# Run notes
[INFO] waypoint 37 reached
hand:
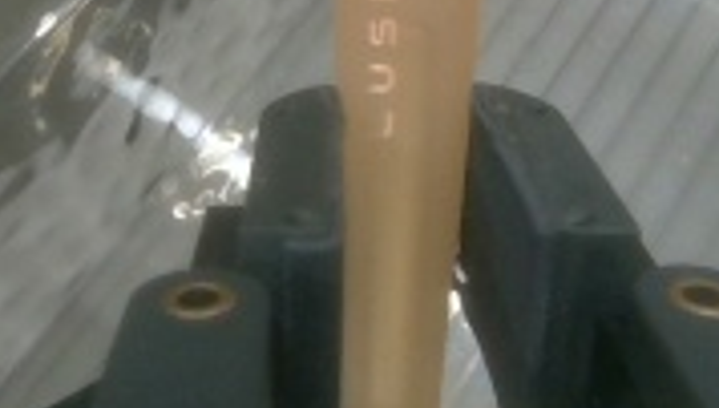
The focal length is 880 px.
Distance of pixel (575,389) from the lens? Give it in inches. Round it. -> 3 inches
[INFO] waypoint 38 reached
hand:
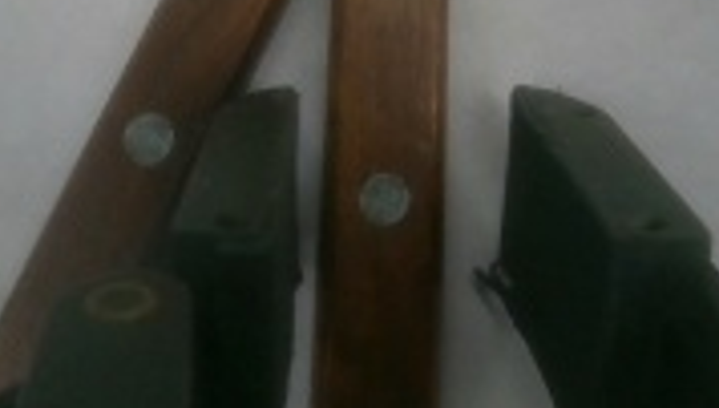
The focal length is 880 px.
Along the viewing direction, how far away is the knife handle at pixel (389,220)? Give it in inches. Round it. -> 4 inches
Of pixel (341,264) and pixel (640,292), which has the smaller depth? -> pixel (640,292)
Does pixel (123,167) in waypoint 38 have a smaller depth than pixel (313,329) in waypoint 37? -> no
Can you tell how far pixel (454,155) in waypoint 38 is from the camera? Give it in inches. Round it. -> 5 inches
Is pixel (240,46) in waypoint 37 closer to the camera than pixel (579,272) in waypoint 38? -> no
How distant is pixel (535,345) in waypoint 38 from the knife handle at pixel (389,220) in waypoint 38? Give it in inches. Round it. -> 1 inch
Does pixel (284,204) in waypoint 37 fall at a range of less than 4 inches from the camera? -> yes
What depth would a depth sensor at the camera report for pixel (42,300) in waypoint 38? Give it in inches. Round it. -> 4 inches
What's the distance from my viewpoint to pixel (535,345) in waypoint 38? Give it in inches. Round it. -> 4 inches
